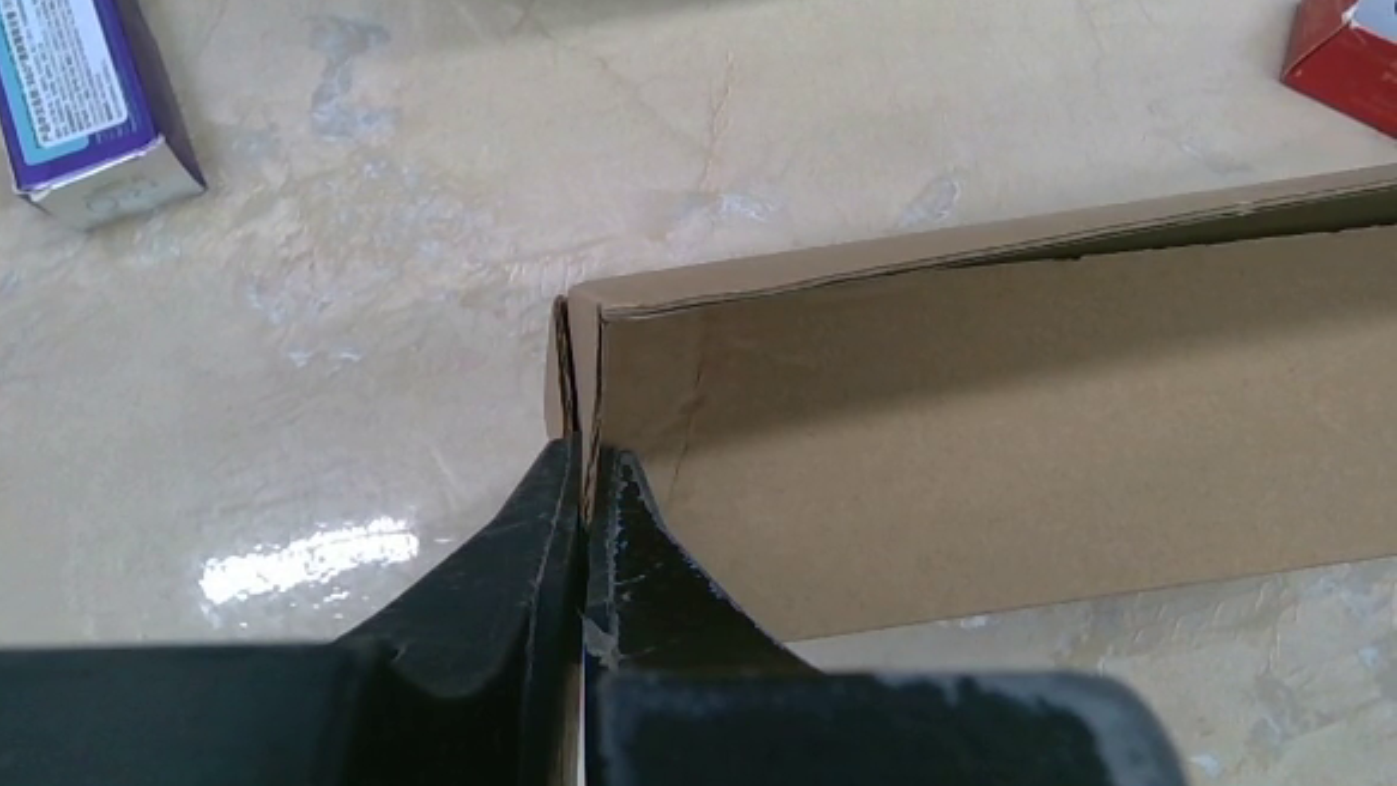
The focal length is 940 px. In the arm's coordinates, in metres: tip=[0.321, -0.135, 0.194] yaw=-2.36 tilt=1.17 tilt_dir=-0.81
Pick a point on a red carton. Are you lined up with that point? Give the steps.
Red carton: pixel (1340, 63)
Spot straight below the gripper: (585, 554)
Offset right in the image ≈ 0.303 m
Offset up in the image ≈ 0.195 m
Image right, in the arm's axes = (cos(yaw), sin(yaw)) = (cos(-2.36), sin(-2.36)) = (-0.710, -0.704)
Image up, in the arm's axes = (-sin(yaw), cos(yaw)) = (0.704, -0.710)
Move = offset right · image right + offset up · image up = 0.303 · (-0.710, -0.704) + 0.195 · (0.704, -0.710) = (-0.078, -0.352) m
Target = tip + move = (0.321, -0.135) + (-0.078, -0.352) = (0.243, -0.487) m
Length of the move = √((-0.078)² + (-0.352)²) = 0.361 m
Lined up (within 0.02 m)? 0.361 ≥ 0.02, so no
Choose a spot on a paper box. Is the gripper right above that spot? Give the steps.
Paper box: pixel (962, 422)
Spot straight below the gripper: (585, 554)
Offset right in the image ≈ 0.064 m
Offset up in the image ≈ 0.010 m
Image right, in the arm's axes = (cos(yaw), sin(yaw)) = (cos(-2.36), sin(-2.36)) = (-0.710, -0.704)
Image up, in the arm's axes = (-sin(yaw), cos(yaw)) = (0.704, -0.710)
Move = offset right · image right + offset up · image up = 0.064 · (-0.710, -0.704) + 0.010 · (0.704, -0.710) = (-0.038, -0.052) m
Target = tip + move = (0.321, -0.135) + (-0.038, -0.052) = (0.283, -0.187) m
Length of the move = √((-0.038)² + (-0.052)²) = 0.064 m
Lined up (within 0.02 m)? 0.064 ≥ 0.02, so no
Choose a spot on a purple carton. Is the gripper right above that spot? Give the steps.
Purple carton: pixel (94, 135)
Spot straight below the gripper: (585, 554)
Offset right in the image ≈ -0.169 m
Offset up in the image ≈ 0.131 m
Image right, in the arm's axes = (cos(yaw), sin(yaw)) = (cos(-2.36), sin(-2.36)) = (-0.710, -0.704)
Image up, in the arm's axes = (-sin(yaw), cos(yaw)) = (0.704, -0.710)
Move = offset right · image right + offset up · image up = -0.169 · (-0.710, -0.704) + 0.131 · (0.704, -0.710) = (0.212, 0.026) m
Target = tip + move = (0.321, -0.135) + (0.212, 0.026) = (0.533, -0.109) m
Length of the move = √(0.212² + 0.026²) = 0.214 m
Lined up (within 0.02 m)? 0.214 ≥ 0.02, so no
